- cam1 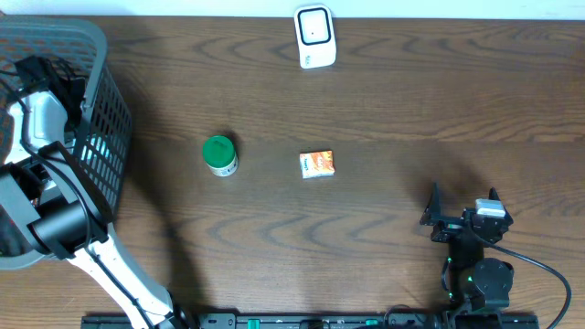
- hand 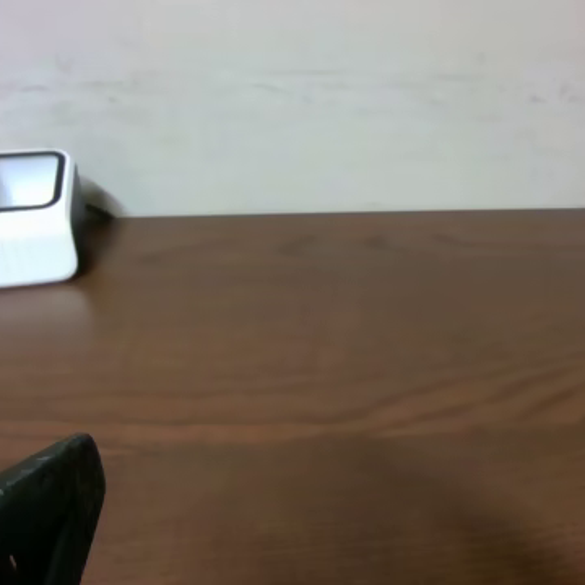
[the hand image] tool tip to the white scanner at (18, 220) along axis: 33.9 centimeters
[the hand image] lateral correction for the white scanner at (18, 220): left
